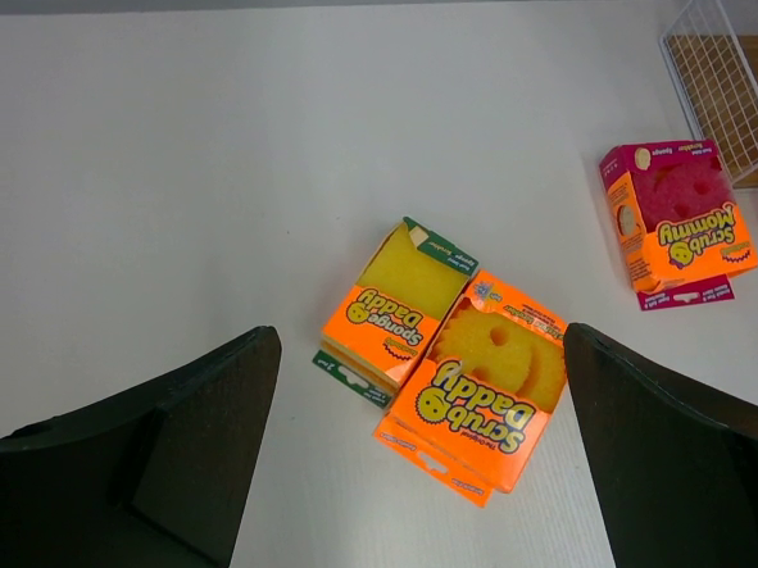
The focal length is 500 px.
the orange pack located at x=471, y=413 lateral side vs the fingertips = right
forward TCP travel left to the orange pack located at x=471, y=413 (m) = 0.075
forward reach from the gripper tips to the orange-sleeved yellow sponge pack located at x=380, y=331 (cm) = 12.1
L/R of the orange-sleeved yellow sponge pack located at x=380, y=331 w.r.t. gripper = left
